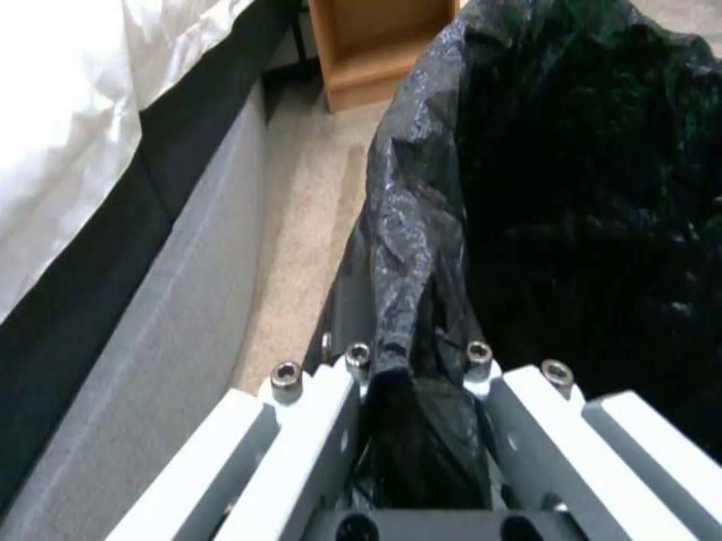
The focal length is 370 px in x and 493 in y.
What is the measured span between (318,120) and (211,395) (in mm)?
756

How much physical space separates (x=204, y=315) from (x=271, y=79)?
1056 millimetres

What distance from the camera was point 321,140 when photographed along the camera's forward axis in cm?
101.6

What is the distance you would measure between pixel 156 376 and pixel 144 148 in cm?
21.2

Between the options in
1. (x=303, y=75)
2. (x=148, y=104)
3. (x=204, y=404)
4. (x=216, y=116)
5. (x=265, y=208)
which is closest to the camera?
(x=148, y=104)

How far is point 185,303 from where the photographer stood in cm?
47.4

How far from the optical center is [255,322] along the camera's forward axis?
638 millimetres

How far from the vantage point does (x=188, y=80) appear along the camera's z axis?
0.560 metres

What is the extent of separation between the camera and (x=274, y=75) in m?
1.382

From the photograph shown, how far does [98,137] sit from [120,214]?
0.355ft

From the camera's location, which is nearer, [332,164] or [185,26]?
[185,26]

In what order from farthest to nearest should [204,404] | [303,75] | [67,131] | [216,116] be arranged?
1. [303,75]
2. [216,116]
3. [204,404]
4. [67,131]

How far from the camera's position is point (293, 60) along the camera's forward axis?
1359 mm

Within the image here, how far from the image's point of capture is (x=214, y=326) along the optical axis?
0.535m

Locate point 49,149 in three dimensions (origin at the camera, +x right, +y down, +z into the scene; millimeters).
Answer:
(-234, -68, 275)

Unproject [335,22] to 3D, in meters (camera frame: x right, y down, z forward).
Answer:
(-0.079, -0.608, 1.201)

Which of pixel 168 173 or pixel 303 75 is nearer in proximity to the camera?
pixel 168 173

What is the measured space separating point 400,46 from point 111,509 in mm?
1094

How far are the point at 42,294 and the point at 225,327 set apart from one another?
258mm

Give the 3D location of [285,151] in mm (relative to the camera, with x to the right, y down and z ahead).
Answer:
(-208, -248, 1025)

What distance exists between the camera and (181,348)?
46.3cm

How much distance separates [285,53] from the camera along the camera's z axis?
1.327m

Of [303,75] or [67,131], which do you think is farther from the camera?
[303,75]
